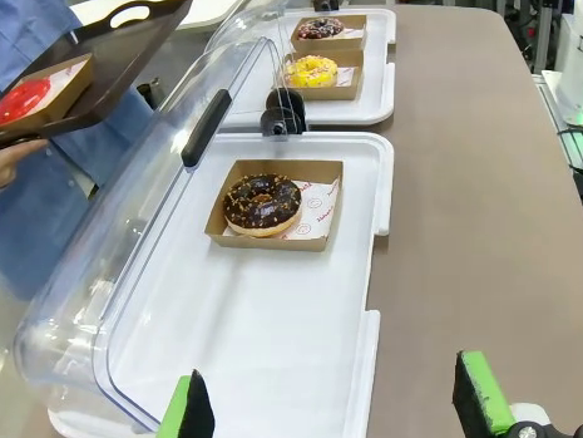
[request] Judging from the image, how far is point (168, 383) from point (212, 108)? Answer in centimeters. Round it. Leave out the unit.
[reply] 26
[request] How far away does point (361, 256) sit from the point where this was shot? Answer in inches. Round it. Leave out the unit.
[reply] 19
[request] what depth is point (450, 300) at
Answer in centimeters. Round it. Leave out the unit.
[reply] 43
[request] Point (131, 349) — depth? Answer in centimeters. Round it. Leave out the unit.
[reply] 44
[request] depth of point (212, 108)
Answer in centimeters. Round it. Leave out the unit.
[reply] 36
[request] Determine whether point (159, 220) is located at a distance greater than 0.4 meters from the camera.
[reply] no
